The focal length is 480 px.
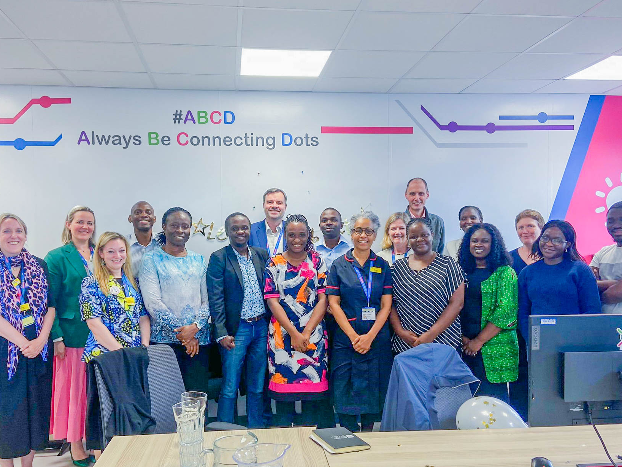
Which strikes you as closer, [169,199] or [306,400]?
[306,400]

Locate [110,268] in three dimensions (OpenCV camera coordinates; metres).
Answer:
(-1.33, 0.23, 3.24)

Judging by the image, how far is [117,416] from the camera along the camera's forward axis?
2224 millimetres

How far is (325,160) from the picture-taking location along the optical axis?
15.4 ft

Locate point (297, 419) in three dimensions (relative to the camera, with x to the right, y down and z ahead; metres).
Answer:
(-0.11, 1.54, 4.00)

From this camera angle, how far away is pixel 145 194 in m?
4.54

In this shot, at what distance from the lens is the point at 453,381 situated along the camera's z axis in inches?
92.2

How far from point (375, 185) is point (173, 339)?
236 centimetres

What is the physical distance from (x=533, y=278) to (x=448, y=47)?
1813 mm

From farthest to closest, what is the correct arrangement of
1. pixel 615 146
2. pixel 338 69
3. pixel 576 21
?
1. pixel 615 146
2. pixel 338 69
3. pixel 576 21

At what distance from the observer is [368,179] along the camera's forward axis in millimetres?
4731

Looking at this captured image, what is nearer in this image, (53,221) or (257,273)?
(257,273)

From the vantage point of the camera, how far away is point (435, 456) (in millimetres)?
1694

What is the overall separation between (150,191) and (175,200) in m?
0.24

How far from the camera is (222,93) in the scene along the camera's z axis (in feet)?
15.1

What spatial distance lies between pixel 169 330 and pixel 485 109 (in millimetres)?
3670

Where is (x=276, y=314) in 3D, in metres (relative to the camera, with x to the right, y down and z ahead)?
(-0.24, 0.56, 3.36)

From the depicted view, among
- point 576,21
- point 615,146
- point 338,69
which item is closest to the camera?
point 576,21

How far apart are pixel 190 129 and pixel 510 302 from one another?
316 cm

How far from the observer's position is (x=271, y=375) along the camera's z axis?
11.3 feet

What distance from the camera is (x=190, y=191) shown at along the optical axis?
4.58m

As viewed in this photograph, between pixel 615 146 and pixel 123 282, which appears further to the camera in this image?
pixel 615 146

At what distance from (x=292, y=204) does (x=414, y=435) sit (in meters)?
3.05
